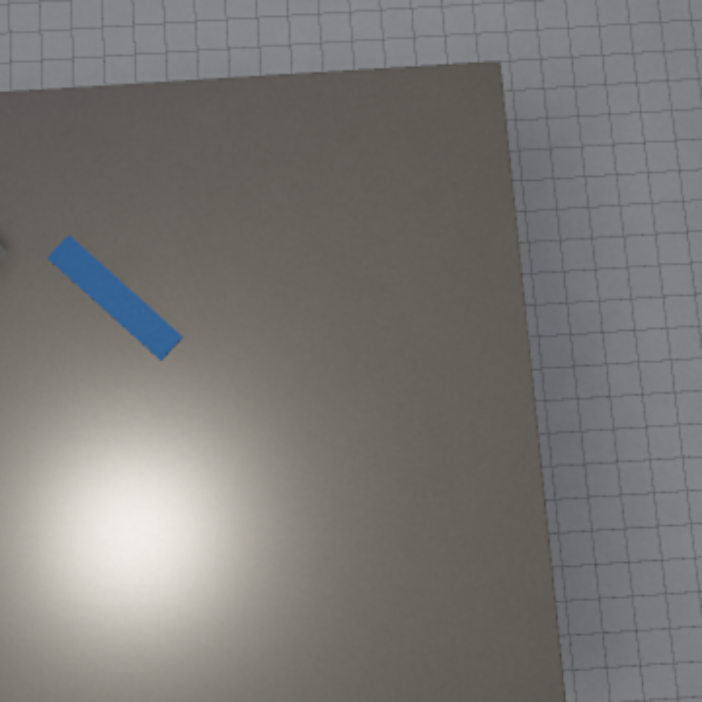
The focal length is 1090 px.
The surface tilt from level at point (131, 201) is 0°.
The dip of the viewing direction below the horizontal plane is 80°.
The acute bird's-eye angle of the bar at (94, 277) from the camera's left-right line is 41°.
